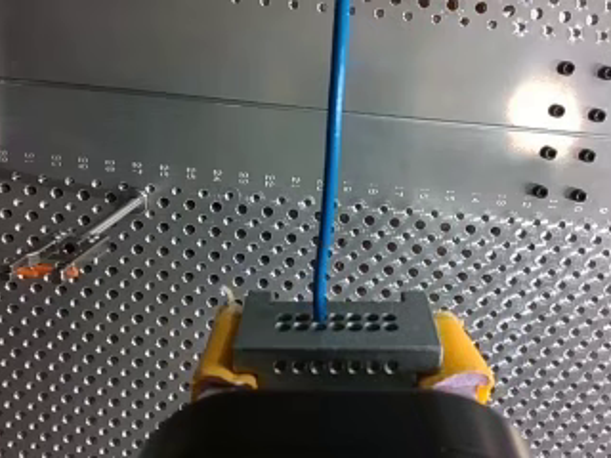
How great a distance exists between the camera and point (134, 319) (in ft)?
1.569

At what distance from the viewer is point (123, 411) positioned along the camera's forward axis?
1.641 ft

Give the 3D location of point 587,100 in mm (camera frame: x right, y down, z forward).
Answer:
(206, -94, 417)

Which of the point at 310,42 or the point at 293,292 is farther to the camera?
the point at 293,292

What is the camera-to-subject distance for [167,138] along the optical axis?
43.5 centimetres

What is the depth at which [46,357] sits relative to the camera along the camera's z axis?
1.598ft

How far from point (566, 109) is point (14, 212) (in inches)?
16.65

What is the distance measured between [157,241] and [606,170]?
0.349 meters

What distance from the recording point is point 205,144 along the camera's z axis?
17.12 inches

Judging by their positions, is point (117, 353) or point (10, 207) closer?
point (10, 207)

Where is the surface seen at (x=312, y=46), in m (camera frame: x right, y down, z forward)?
(0.005, -0.130, 0.413)

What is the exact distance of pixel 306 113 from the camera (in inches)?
16.78

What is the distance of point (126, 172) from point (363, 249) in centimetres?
19.1

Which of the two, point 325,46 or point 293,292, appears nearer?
point 325,46

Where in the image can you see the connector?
(337, 336)

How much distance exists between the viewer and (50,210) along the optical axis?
0.452 meters

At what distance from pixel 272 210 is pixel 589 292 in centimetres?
26.5

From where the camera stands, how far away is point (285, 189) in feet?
1.452
